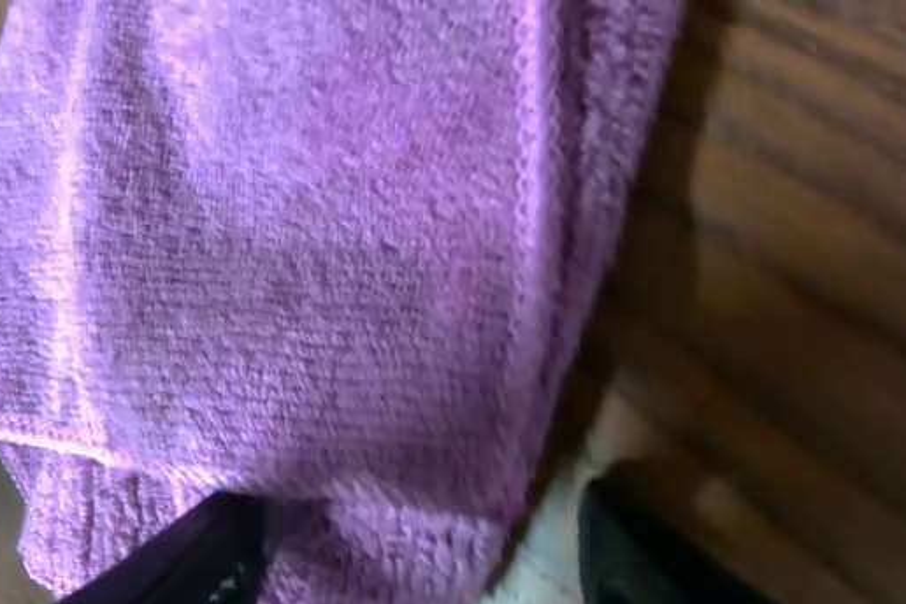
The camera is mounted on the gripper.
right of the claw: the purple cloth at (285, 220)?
no
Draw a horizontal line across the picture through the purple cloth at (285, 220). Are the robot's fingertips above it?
no
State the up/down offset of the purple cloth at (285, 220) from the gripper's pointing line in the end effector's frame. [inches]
up 1.9
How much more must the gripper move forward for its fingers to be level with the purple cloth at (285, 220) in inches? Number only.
0.5
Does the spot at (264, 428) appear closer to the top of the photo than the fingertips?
yes
